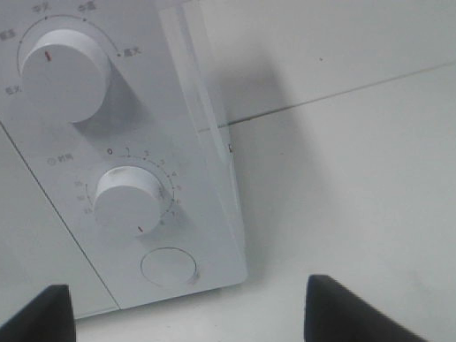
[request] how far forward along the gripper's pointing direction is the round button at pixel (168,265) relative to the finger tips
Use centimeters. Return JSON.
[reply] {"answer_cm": 14.2}
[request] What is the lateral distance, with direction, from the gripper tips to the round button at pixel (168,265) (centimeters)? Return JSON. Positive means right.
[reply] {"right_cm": -0.4}
